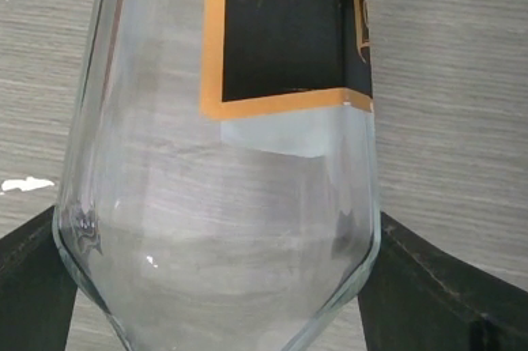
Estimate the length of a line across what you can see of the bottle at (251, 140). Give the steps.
Physical size ≈ 6.4 cm
Endpoints: (70, 140), (373, 140)
Size in the image = 373 − 70 = 303 px
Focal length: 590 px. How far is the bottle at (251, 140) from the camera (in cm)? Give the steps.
Depth = focal length × physical size / size in the image = 590 × 6.4 / 303 = 12.5 cm
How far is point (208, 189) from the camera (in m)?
0.117
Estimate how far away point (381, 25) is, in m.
0.270
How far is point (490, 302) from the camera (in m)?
0.084
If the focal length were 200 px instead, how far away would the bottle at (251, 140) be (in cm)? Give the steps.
Depth = focal length × physical size / size in the image = 200 × 6.4 / 303 = 4.2 cm
